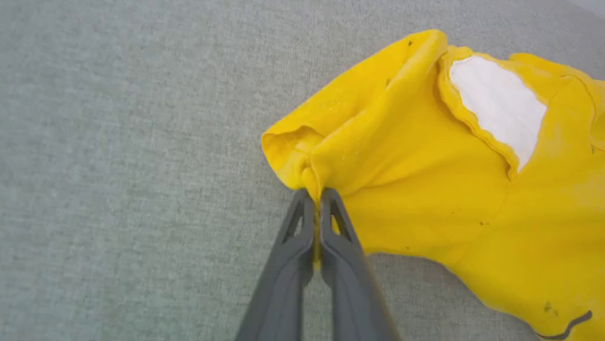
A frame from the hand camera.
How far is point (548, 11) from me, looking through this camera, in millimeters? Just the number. 249
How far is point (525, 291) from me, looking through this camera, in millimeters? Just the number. 123
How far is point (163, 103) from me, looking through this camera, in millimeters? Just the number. 136
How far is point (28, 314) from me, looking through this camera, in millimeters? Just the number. 109
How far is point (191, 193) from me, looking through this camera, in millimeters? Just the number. 128
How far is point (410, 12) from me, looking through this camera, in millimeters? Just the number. 194
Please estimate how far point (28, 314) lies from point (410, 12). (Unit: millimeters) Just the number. 250
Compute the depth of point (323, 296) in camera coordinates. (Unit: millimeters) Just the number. 127
